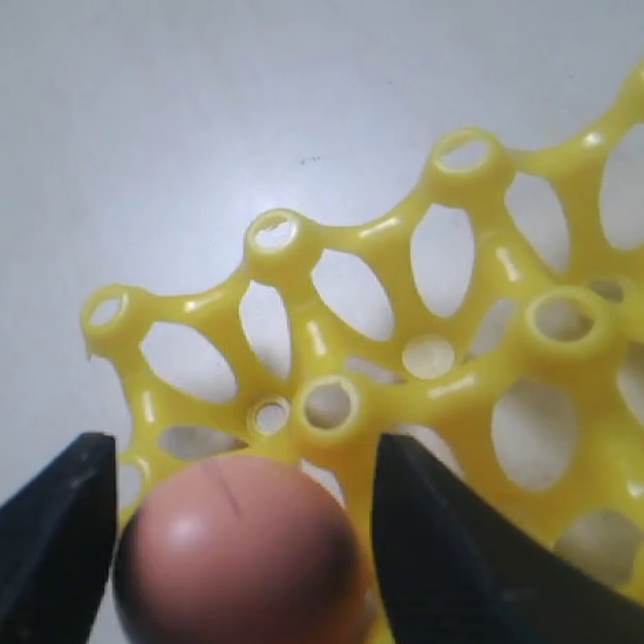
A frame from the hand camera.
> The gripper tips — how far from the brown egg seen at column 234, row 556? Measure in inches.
0.9 in away.
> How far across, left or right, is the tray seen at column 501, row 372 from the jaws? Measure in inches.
I'd say 2.1 in right.
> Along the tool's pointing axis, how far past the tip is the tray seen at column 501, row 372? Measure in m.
0.026 m forward.
